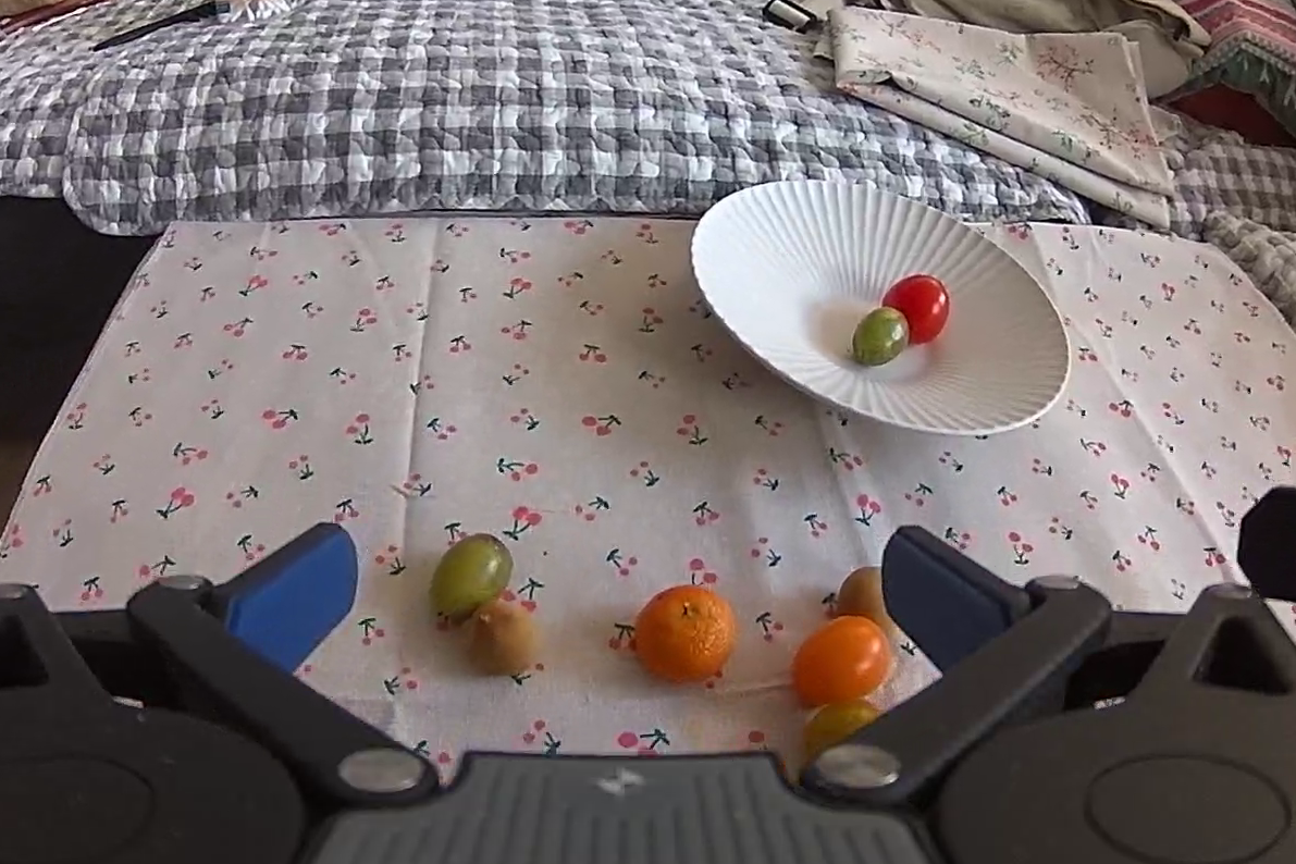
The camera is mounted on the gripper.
Which direction, right or left from the camera's perspective, does the smooth orange fruit located at 686,633 travel if someone pushes it directly toward the red tomato located at 922,299?
right
If the red tomato located at 922,299 were exchanged with the smooth orange fruit located at 686,633, would the red tomato located at 922,299 have to travel rightward in the camera's view?
no
Does the smooth orange fruit located at 686,633 fail to be farther from the camera than the red tomato located at 922,299?
yes
If you pan a magnifier upward starting at the photo's bottom edge, which of the smooth orange fruit located at 686,633 or the red tomato located at 922,299 does it pass over first?
the smooth orange fruit
